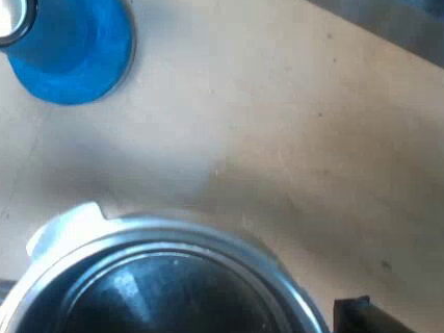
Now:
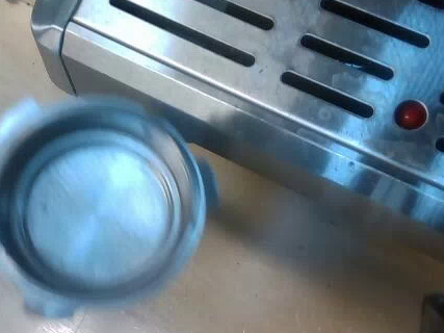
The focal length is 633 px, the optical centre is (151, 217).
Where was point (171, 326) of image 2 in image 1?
[133, 166]
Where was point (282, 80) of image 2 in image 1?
out of view
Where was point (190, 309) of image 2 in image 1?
[156, 146]
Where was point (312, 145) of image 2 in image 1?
out of view
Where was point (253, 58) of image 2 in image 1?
out of view
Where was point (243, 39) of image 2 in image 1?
out of view
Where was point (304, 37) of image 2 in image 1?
out of view
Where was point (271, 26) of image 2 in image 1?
out of view
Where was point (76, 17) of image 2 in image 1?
out of view
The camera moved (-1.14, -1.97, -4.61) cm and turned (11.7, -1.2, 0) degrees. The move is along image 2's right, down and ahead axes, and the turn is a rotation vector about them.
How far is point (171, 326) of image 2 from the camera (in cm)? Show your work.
Same point in image 1: (133, 166)
Lens distortion: small
Corrected for the turn = (133, 166) rotated by (-11.7, 1.2, 0) degrees = (146, 296)
Disparity in y = 296 - 326 = -30 px
Pixels from centre = 296 - 217 = 79 px
Depth = (focal length * move down - pixels from centre * move ahead) / disparity = (633 * (-1.97) - 79 * (-4.61)) / (-30) = (-1247.01 - (-364.19)) / (-30) = -882.82 / (-30) = 29.4 cm
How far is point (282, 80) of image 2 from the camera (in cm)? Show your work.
Same point in image 1: out of view, so can't triangulate
Depth by eye: about 24.4 cm
